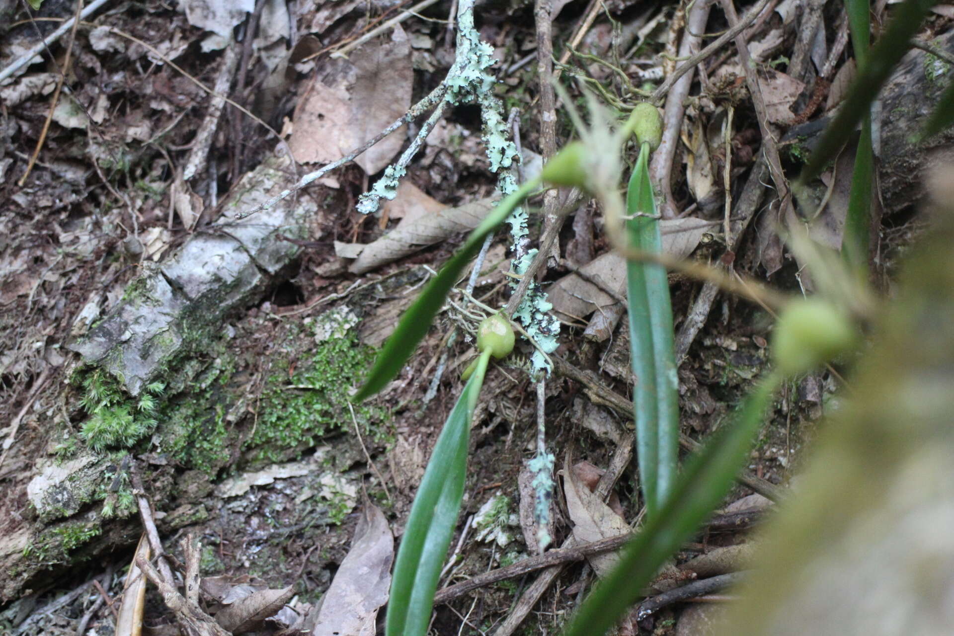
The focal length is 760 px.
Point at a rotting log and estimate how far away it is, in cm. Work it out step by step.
Location: (199, 282)
Opposite edges: (104, 368), (306, 197)
Apparent size = √((306 − 104)² + (368 − 197)²) = 265 px
Actual size ≈ 10.9 cm
Distance from the camera = focal length × actual size ÷ apparent size = 760 × 10.9 ÷ 265 = 31.3 cm
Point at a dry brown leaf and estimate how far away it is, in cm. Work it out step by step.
Location: (614, 270)
Opposite edges: (553, 308), (710, 222)
Apparent size = √((710 − 553)² + (308 − 222)²) = 179 px
Actual size ≈ 6.5 cm
Distance from the camera = focal length × actual size ÷ apparent size = 760 × 6.5 ÷ 179 = 27.6 cm
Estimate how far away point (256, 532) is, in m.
0.290
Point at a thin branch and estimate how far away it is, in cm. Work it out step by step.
Location: (627, 412)
Opposite edges: (550, 357), (781, 498)
Apparent size = √((781 − 550)² + (498 − 357)²) = 271 px
Actual size ≈ 9.0 cm
Distance from the camera = focal length × actual size ÷ apparent size = 760 × 9.0 ÷ 271 = 25.2 cm
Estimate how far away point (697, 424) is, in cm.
26.4
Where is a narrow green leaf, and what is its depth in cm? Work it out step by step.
Location: (652, 346)
Opposite edges: (643, 143), (660, 506)
Apparent size = √((660 − 643)² + (506 − 143)²) = 363 px
Actual size ≈ 8.9 cm
Distance from the camera = focal length × actual size ÷ apparent size = 760 × 8.9 ÷ 363 = 18.6 cm
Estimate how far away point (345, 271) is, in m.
0.334
